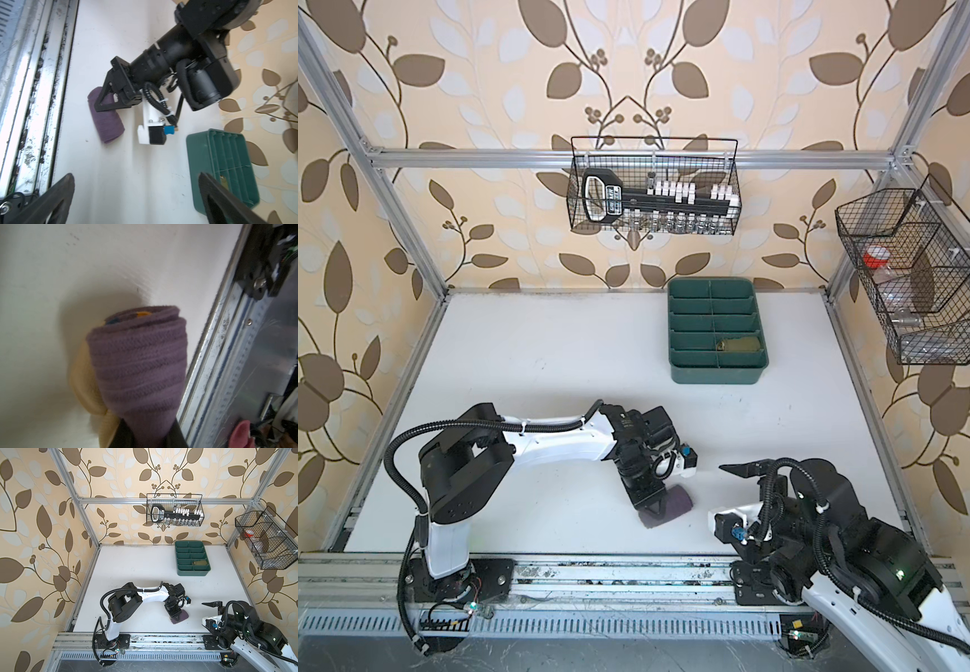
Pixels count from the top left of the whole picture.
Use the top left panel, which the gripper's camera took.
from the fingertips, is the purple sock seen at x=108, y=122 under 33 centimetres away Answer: yes
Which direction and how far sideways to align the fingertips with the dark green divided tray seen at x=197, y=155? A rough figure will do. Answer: right by 19 centimetres
